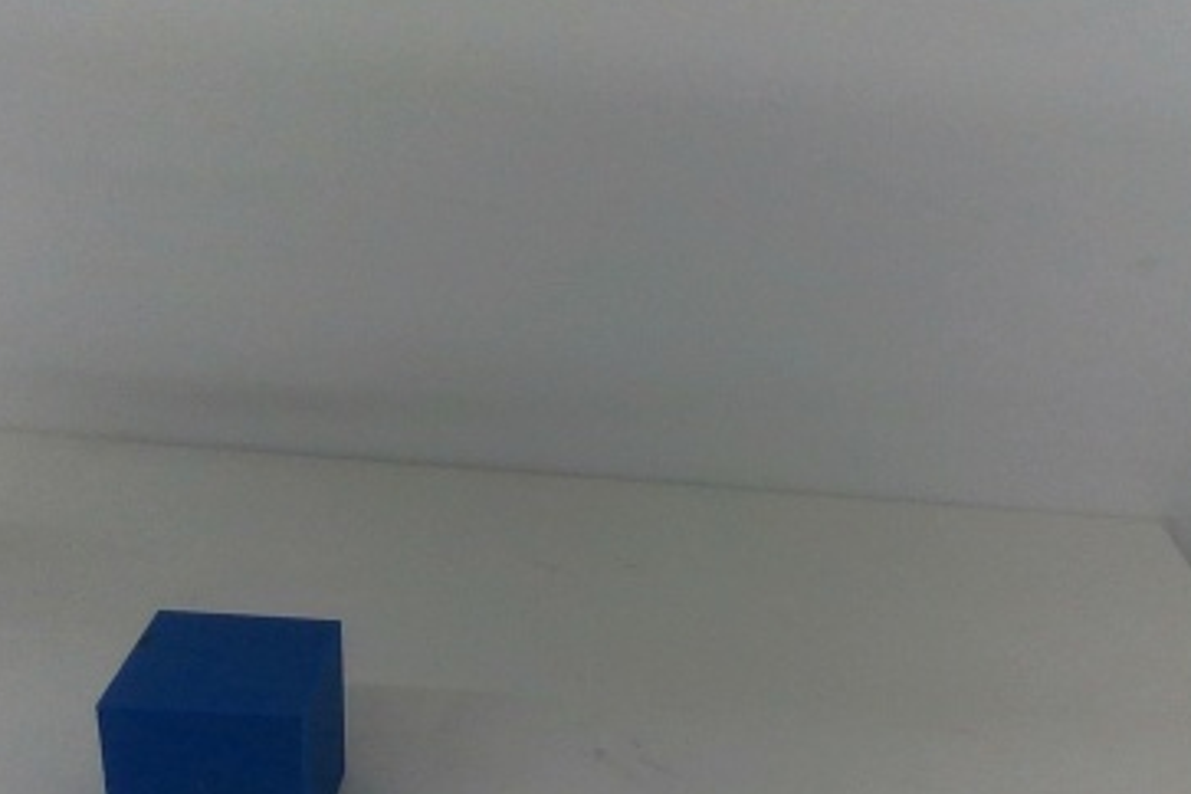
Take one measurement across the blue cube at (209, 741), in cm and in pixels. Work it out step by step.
Real span ≈ 6.4 cm
Opposite edges: (101, 737), (344, 747)
Apparent span = √((344 - 101)² + (747 - 737)²) = 243 px
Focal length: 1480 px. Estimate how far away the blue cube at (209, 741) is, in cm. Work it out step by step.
Distance = focal length × real span / apparent span = 1480 × 6.4 / 243 = 39.0 cm
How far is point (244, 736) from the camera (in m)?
0.370
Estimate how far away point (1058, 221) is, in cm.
60.2
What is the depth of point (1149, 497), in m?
0.651
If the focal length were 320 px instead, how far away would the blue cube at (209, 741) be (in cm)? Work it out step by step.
Distance = focal length × real span / apparent span = 320 × 6.4 / 243 = 8.4 cm
